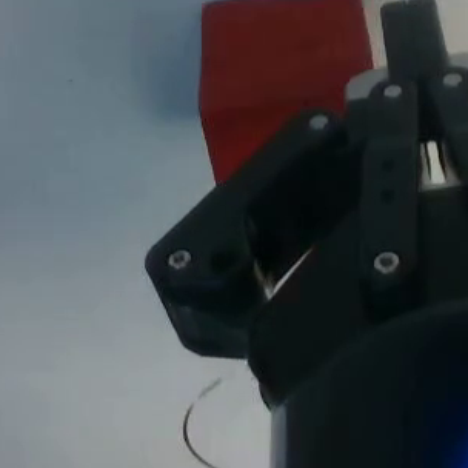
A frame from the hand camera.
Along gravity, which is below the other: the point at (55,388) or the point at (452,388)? point at (55,388)
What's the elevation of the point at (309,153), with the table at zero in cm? 10.8
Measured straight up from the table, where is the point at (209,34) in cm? 2.3
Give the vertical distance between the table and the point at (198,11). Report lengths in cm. 0.0
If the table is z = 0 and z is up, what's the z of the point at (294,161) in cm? 11.0
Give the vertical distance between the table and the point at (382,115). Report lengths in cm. 10.2
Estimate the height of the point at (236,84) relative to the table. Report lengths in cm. 5.2
